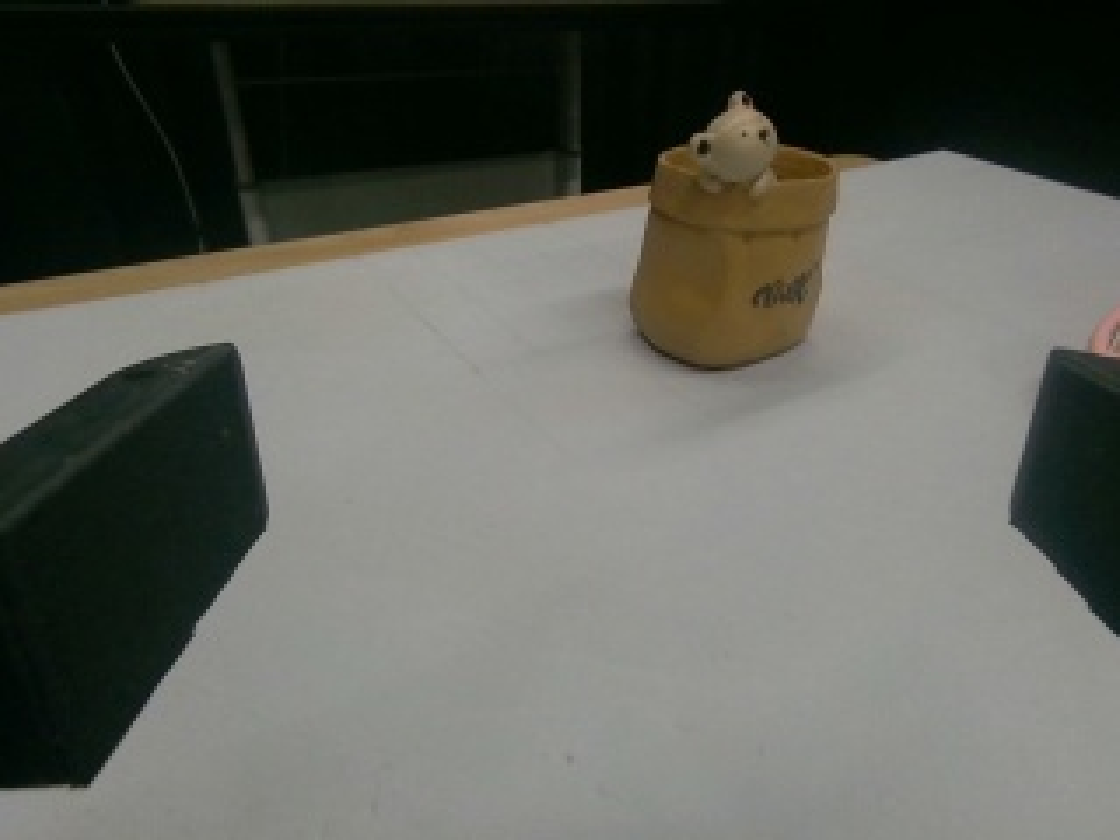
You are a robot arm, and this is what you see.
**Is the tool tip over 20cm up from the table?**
No.

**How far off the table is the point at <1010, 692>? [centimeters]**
About 0.0cm.

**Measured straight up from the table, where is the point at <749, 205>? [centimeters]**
About 6.9cm.

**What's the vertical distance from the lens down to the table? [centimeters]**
About 15.5cm.

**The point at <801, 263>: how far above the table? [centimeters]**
About 4.4cm.

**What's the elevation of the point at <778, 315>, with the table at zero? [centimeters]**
About 2.2cm.

